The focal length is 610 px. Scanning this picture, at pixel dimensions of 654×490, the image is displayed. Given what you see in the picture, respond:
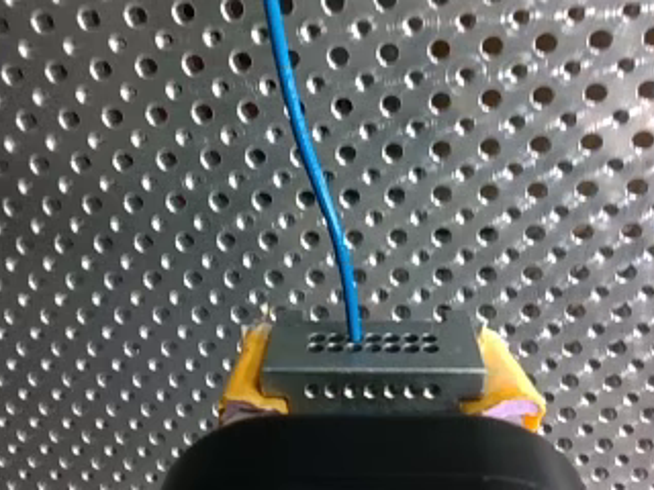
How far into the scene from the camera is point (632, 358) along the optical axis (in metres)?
0.283

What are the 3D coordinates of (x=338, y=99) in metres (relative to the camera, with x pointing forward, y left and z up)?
(0.256, -0.005, 0.060)

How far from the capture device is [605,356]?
285 millimetres

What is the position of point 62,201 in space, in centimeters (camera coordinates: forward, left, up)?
(29.5, 12.2, 2.0)

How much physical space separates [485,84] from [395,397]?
167 mm

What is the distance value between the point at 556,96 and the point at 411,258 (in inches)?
3.61

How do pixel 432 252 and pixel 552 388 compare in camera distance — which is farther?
pixel 552 388

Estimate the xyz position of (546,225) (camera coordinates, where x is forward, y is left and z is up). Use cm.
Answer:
(26.4, -9.6, 0.9)

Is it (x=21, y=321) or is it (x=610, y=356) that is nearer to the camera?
(x=610, y=356)

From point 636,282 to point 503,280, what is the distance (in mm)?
58

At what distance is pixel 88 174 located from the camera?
28.7 cm

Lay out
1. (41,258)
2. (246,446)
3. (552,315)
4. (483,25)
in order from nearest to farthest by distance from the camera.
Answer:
(246,446) < (483,25) < (552,315) < (41,258)

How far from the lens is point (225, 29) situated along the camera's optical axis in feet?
0.825

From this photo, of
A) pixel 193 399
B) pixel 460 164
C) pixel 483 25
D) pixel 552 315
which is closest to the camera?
pixel 483 25

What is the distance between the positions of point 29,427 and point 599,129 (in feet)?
1.111

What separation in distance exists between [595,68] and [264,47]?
0.130 metres

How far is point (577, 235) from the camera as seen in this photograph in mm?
266

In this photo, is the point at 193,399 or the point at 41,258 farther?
the point at 193,399

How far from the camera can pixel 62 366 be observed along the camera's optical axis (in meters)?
0.338

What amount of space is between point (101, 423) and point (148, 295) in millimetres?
97

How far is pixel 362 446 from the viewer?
78 mm

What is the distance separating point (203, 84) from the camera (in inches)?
10.31

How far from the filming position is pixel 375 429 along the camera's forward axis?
8.1 cm
